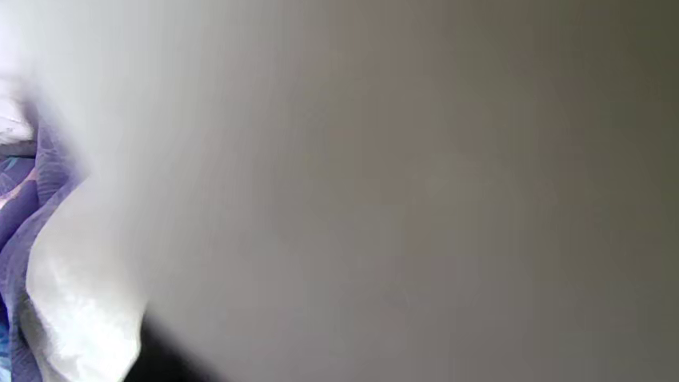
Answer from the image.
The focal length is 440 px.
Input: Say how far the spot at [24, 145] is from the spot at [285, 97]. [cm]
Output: 20.2 cm
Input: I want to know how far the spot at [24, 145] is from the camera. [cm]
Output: 23.0 cm
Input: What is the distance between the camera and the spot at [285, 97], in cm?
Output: 9.0 cm
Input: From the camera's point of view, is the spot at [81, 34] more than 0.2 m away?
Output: No
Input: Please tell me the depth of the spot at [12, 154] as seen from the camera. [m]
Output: 0.236 m
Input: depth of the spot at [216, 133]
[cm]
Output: 9.9 cm
